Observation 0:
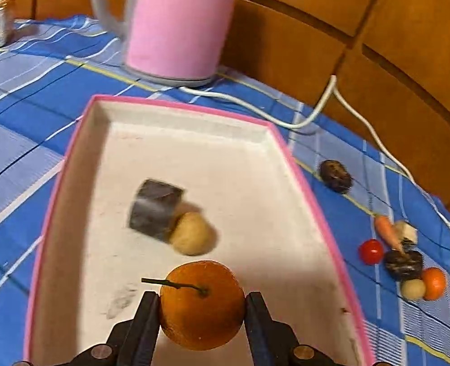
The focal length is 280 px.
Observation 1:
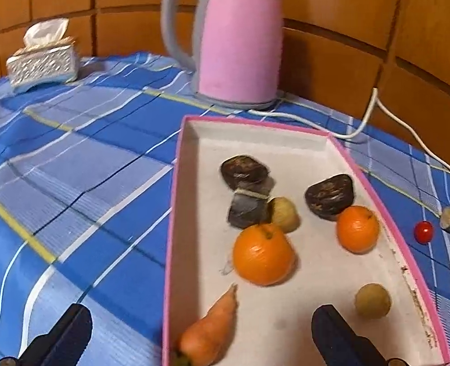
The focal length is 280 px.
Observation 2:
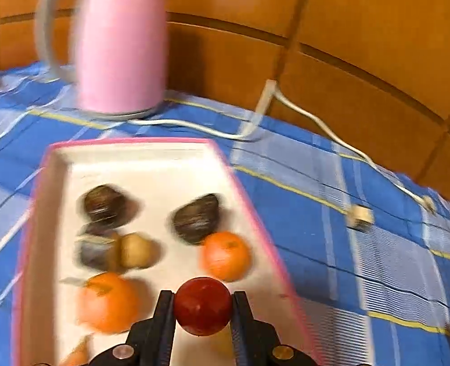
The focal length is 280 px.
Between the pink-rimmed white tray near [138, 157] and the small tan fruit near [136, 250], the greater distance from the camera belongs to the pink-rimmed white tray.
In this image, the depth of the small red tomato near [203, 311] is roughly 9.9 cm.
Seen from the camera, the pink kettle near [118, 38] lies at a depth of 31.5 cm.
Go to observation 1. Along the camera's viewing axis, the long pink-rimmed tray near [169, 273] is 14.5 cm out.
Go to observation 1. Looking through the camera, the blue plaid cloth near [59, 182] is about 24.5 cm away.
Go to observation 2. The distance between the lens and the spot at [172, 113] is 43.9 cm.
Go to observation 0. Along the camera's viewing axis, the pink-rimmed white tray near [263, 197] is 24.6 cm out.
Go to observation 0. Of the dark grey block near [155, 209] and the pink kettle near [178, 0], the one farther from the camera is the pink kettle.
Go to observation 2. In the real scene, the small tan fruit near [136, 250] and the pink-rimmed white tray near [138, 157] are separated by 14.5 cm, point to point.
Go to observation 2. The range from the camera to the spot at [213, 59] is 50.5 cm.
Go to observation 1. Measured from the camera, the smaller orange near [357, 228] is 20.2 cm away.
